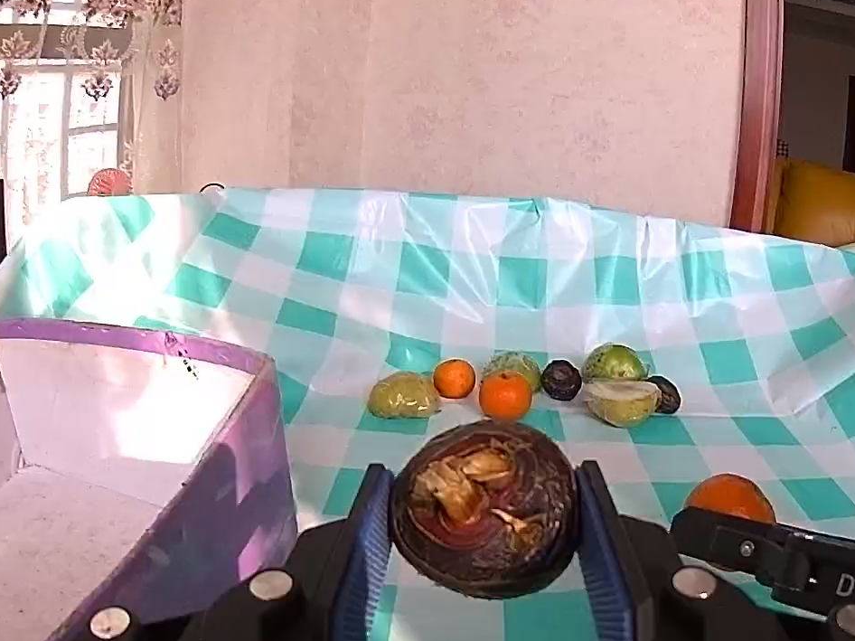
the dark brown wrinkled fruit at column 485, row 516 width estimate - 3.7 cm
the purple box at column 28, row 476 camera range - 29.7 cm
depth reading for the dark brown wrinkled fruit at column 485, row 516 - 10.6 cm
